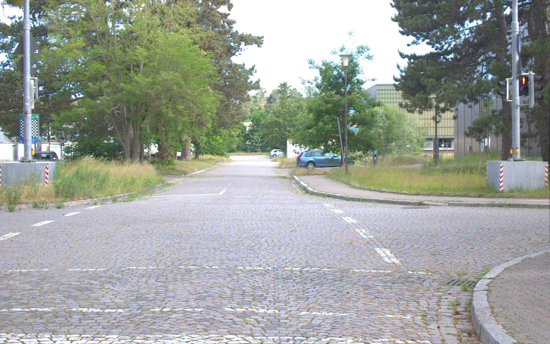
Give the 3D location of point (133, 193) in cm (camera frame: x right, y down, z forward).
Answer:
(-458, 80, 3225)

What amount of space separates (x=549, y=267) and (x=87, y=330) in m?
6.32

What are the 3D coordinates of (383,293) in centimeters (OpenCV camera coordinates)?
(119, 133, 1051)

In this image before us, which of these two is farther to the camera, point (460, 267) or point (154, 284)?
point (460, 267)

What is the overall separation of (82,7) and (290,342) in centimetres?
5557

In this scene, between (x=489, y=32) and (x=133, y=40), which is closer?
(x=489, y=32)

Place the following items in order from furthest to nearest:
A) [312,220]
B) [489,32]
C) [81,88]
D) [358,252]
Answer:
[81,88], [489,32], [312,220], [358,252]

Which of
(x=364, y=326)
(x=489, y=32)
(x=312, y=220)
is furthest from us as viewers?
(x=489, y=32)

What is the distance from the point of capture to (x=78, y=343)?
784cm

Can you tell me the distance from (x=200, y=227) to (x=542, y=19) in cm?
3434

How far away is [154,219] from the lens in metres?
20.6

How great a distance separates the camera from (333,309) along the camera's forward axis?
31.2 feet

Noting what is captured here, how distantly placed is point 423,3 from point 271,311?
38.6 m

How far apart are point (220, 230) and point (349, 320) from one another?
8650mm

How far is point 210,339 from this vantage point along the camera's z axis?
26.1 feet

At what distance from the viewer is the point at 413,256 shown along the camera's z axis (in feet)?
45.8

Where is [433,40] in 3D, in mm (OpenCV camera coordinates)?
(7754, -6113, 47396)

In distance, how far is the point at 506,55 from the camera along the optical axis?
153ft

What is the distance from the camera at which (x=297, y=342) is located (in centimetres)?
798

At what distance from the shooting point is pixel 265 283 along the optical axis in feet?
36.3

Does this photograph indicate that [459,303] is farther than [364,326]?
Yes

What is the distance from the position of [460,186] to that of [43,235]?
1646 centimetres

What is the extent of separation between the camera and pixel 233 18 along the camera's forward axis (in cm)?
7135
